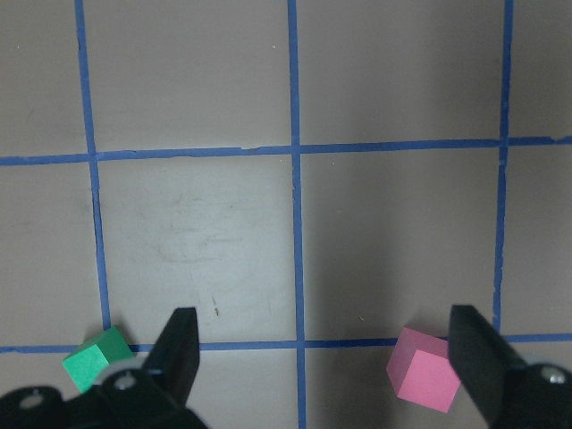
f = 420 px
Input: Let me know the depth of point (364, 32). Reply in plain English.
Output: Estimated at 462 millimeters.
Input: From where this photo was taken, how far away is point (121, 226)? Reply in plain English.
Output: I'd say 495 millimeters.
Input: How far from the camera would you say point (189, 166) is? Reply in plain English.
Output: It's roughly 485 millimeters from the lens.
Input: Point (197, 269) closer than 300 millimeters to the lens? Return a boolean.
Output: false
Input: What's the distance from my viewpoint to point (138, 188)? Reply in plain English.
Output: Maybe 489 millimeters.
Input: Checking: how far is point (11, 54) from my camera right now? Reply in plain English.
Output: 470 millimeters.
Input: Distance between point (222, 54) and point (138, 188) please
Reply in plain English.
Output: The distance is about 181 millimeters.
